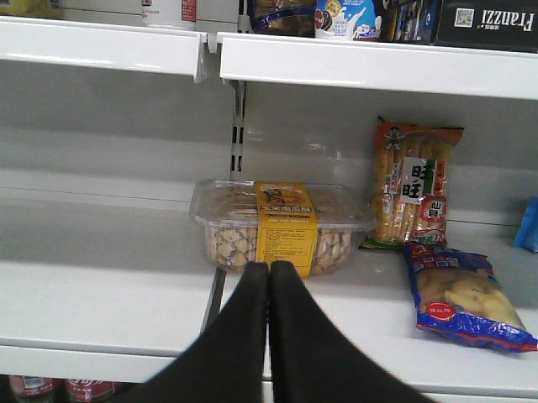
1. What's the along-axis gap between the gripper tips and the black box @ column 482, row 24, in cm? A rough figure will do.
About 23 cm along the axis.
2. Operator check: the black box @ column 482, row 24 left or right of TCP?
Pretty sure it's right.
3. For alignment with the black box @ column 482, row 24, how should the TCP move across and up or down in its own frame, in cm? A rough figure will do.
Move the gripper 16 cm to the right and 7 cm up.
